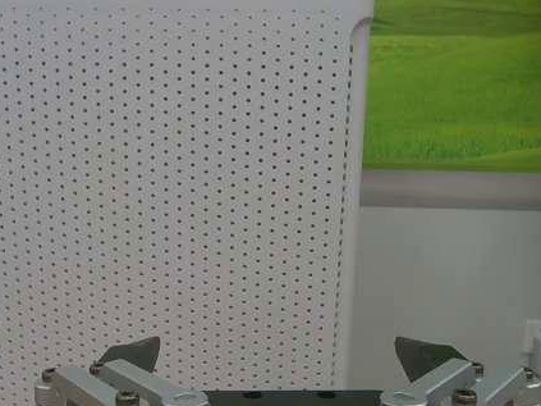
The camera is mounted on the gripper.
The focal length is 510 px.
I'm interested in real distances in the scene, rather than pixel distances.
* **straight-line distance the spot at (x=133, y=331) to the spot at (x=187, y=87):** 32.8 centimetres.
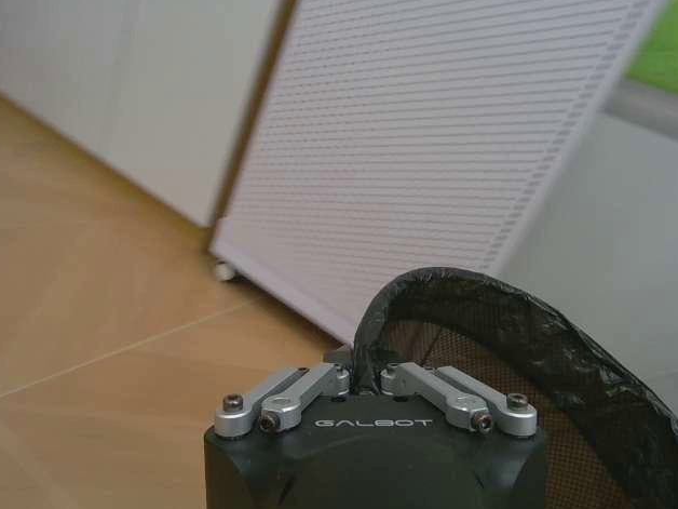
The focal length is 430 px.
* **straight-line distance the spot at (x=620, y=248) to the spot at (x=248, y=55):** 100.0 centimetres.
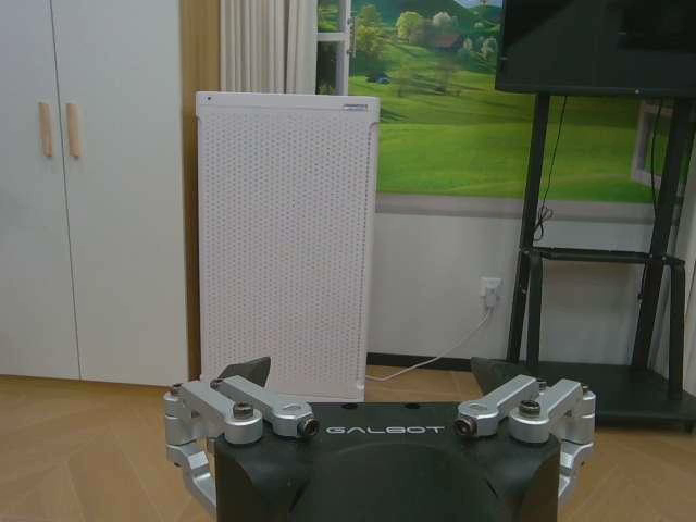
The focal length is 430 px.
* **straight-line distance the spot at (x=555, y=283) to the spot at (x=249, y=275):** 128.8 centimetres.
